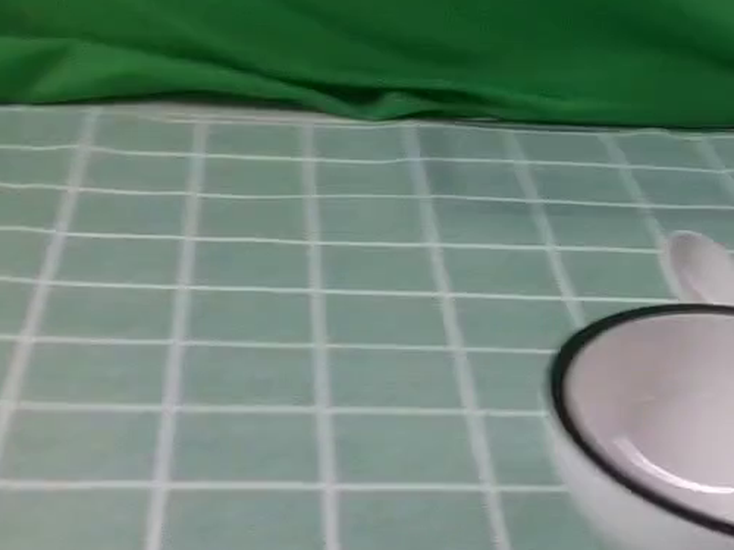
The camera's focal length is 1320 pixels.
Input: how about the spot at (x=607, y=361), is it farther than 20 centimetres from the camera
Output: yep
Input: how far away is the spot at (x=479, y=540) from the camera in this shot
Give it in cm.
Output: About 37.0 centimetres.
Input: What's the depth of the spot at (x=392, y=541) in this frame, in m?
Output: I'd say 0.369 metres.
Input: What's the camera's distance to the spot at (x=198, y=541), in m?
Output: I'd estimate 0.366 metres.
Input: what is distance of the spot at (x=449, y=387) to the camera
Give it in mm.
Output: Somewhere near 438 millimetres.
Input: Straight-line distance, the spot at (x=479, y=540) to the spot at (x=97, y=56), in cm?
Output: They're about 34.4 centimetres apart.
